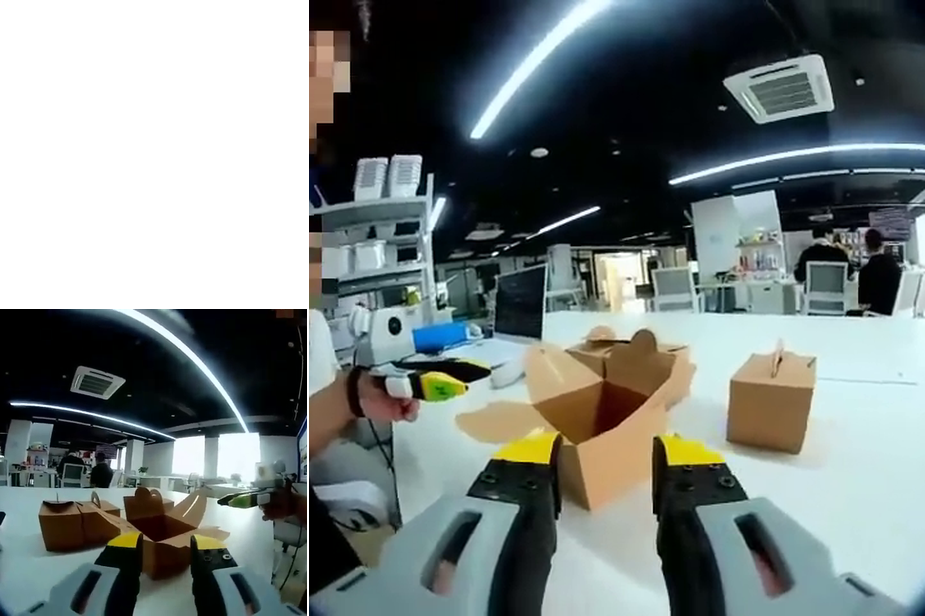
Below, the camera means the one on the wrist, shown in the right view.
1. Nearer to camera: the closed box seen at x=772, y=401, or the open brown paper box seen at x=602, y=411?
The closed box
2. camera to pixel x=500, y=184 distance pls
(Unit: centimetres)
361.9cm
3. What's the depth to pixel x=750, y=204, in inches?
147.0in
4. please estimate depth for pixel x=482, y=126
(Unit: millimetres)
1934mm
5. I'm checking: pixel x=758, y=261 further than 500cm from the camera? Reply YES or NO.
NO
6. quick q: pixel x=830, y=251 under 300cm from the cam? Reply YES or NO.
YES
